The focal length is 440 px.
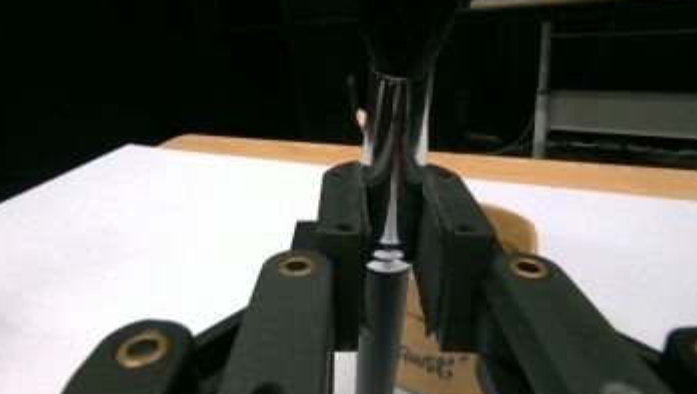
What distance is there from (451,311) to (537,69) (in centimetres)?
177.3

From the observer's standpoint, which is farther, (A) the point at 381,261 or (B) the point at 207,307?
(B) the point at 207,307

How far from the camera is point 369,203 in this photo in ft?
0.315

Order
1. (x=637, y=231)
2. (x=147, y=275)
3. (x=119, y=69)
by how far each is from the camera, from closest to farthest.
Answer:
(x=637, y=231) → (x=147, y=275) → (x=119, y=69)

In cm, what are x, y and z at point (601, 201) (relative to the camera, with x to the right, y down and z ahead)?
(20.0, 0.3, 34.2)

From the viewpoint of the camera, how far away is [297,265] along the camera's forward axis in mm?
73

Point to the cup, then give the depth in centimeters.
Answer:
(519, 235), 20.0 centimeters

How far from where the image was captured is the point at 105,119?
1.145 meters

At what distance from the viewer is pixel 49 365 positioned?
0.276 metres

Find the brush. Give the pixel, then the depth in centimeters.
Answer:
(393, 125), 8.7 centimeters

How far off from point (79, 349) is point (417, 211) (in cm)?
28.6

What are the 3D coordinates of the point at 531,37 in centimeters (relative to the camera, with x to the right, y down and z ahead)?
(68.0, -59.6, 159.1)

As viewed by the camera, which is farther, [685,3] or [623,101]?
[623,101]

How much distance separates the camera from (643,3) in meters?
0.854

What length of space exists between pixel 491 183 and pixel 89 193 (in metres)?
0.454

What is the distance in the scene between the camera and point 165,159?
58.2 centimetres

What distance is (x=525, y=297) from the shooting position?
64 mm

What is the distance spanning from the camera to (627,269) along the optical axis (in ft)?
0.892

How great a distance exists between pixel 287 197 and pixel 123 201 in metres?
0.196
